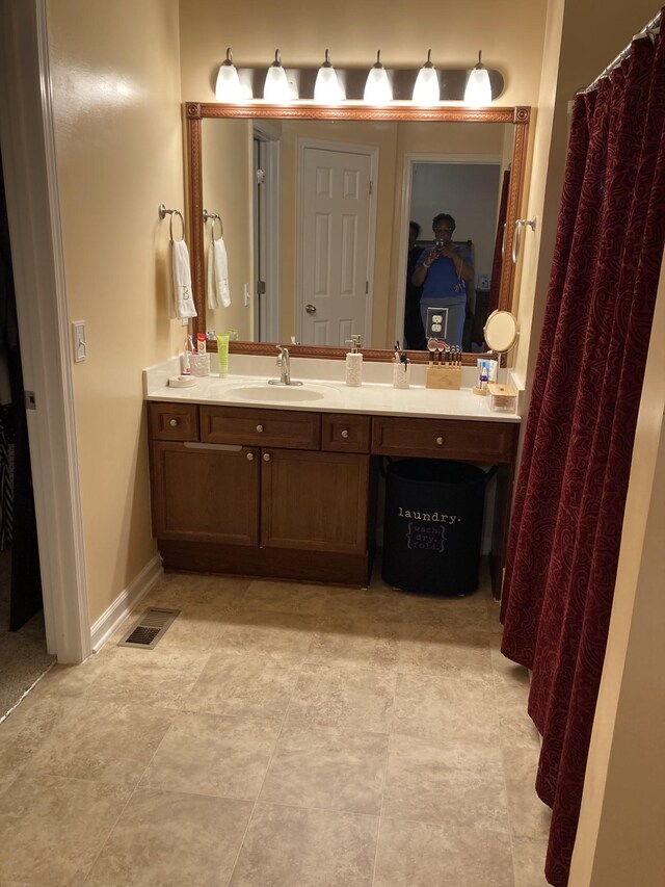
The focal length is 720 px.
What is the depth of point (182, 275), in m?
3.048
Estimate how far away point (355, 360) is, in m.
3.242
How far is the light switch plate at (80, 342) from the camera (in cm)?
231.8
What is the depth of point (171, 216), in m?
3.025
